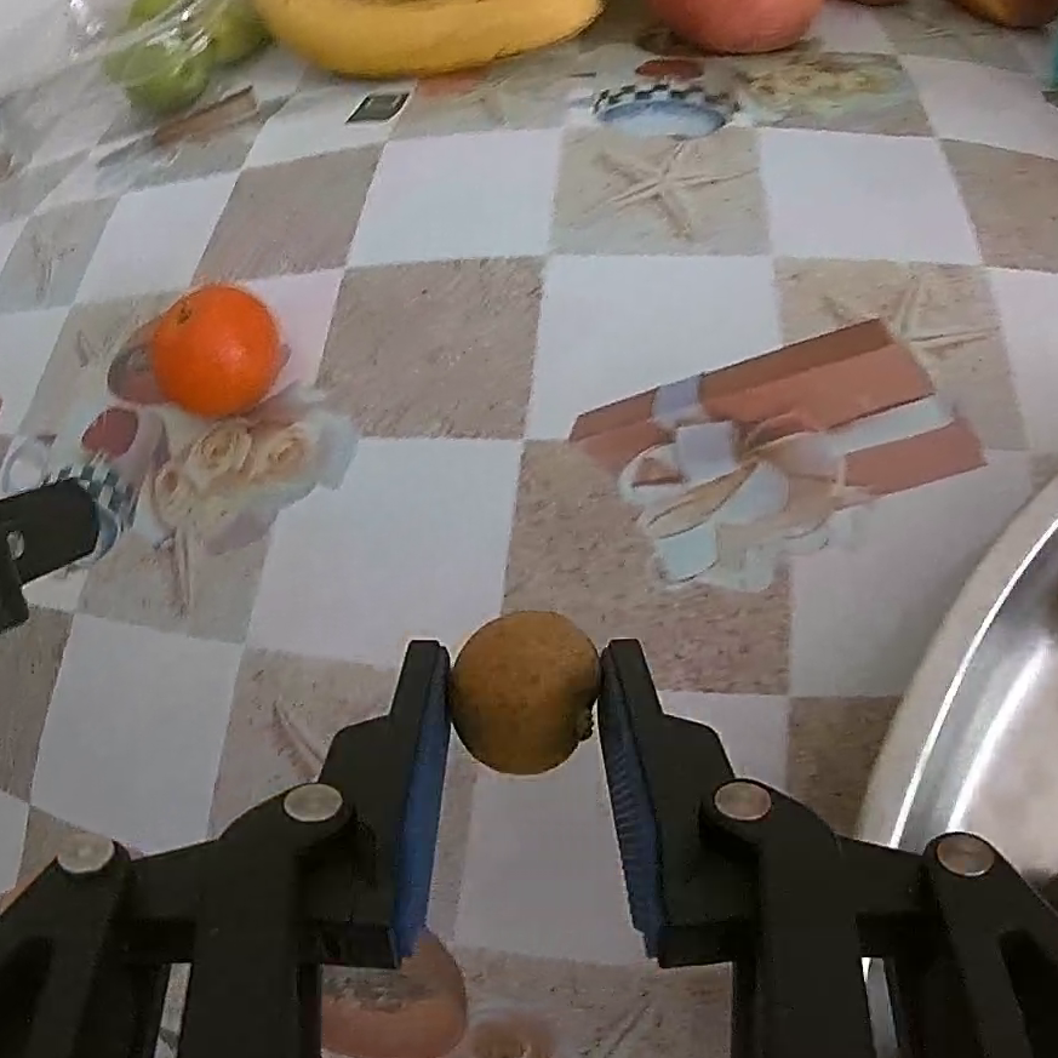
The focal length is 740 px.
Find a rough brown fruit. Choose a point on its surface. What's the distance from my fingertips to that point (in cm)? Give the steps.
Where the fingertips would meet: pixel (521, 677), depth ≈ 12.9 cm
Rough brown fruit: pixel (529, 669), depth ≈ 11.0 cm
Ahead = object depth - fingertip depth = 11.0 - 12.9 = -1.9 cm
Right of the fingertips ≈ 0.1 cm
Down from the fingertips ≈ -0.7 cm
Distance = √(ahead² + right² + down²) = √((-1.9)² + 0.1² + (-0.7)²) = 2.0 cm
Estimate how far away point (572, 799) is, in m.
0.15
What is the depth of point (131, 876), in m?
0.07
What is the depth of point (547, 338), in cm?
20.4
